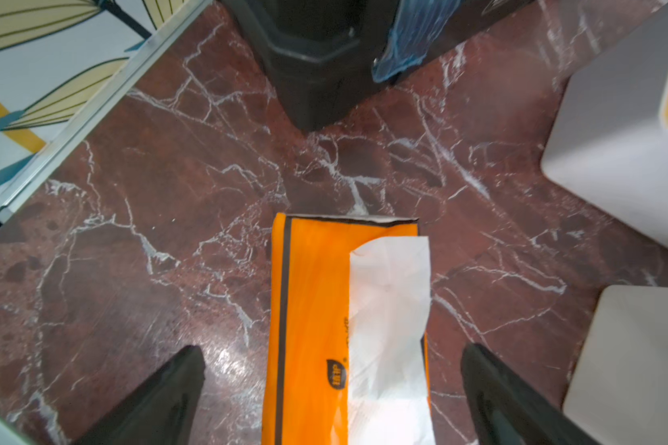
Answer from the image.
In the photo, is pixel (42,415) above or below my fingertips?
below
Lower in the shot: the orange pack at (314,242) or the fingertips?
the fingertips
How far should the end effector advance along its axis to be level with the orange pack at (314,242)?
62 mm
